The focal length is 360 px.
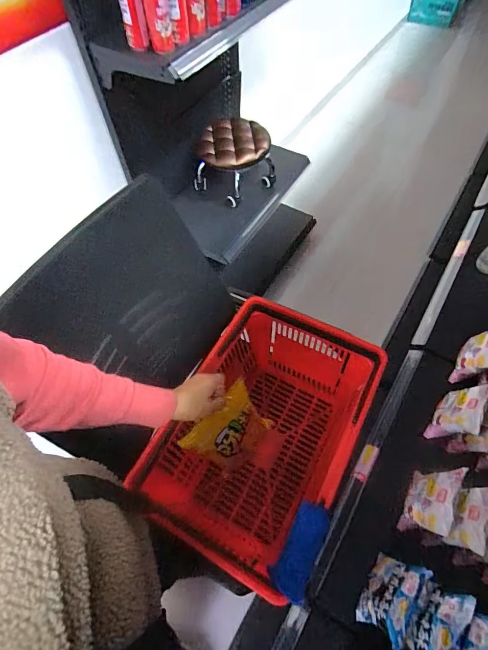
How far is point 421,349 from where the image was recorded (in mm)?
1026

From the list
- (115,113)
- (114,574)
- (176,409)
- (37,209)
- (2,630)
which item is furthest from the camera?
(37,209)

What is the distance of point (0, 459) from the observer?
0.656 feet

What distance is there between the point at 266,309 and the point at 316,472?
15.28 inches

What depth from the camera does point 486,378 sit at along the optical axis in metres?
0.898

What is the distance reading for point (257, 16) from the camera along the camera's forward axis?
95.0cm

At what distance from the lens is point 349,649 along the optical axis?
82.9cm

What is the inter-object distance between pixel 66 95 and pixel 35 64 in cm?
9.5

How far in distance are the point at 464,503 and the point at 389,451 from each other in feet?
0.986

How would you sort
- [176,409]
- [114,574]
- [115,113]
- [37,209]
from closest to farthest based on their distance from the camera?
[114,574], [176,409], [115,113], [37,209]

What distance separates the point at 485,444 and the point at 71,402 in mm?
824

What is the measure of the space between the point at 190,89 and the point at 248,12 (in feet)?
0.867

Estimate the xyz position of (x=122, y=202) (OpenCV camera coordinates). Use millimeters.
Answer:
(-204, -207, 597)

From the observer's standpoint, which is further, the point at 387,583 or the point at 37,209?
the point at 37,209

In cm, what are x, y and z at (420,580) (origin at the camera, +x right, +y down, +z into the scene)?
(31.0, 44.9, 65.1)

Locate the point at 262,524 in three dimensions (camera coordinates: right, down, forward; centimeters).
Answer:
(4.0, 43.0, 79.3)

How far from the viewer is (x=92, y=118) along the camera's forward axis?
3.396 feet

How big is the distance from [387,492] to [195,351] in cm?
66.3

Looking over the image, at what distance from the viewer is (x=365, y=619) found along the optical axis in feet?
2.296

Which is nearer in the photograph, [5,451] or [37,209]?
[5,451]

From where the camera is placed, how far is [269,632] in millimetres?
904

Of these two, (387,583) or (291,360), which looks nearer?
(387,583)

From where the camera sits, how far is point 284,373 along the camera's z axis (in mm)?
931
